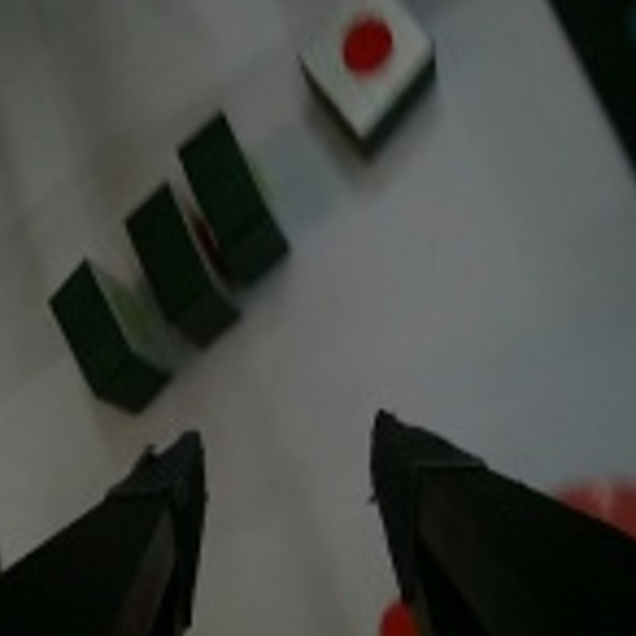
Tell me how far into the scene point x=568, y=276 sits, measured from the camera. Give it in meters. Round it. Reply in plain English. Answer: Along the camera's viewing axis, point x=568, y=276 is 0.25 m out.
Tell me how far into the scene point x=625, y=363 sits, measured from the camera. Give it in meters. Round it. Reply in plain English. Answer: Along the camera's viewing axis, point x=625, y=363 is 0.24 m out.
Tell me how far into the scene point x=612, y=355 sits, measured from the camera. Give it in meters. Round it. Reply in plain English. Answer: Along the camera's viewing axis, point x=612, y=355 is 0.24 m out.
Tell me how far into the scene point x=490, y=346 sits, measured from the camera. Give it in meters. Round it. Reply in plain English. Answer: Along the camera's viewing axis, point x=490, y=346 is 0.25 m out.
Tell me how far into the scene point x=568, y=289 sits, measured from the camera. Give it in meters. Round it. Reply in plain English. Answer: Along the camera's viewing axis, point x=568, y=289 is 0.25 m out.
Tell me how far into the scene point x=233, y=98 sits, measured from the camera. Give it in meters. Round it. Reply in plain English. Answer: Along the camera's viewing axis, point x=233, y=98 is 0.29 m out.
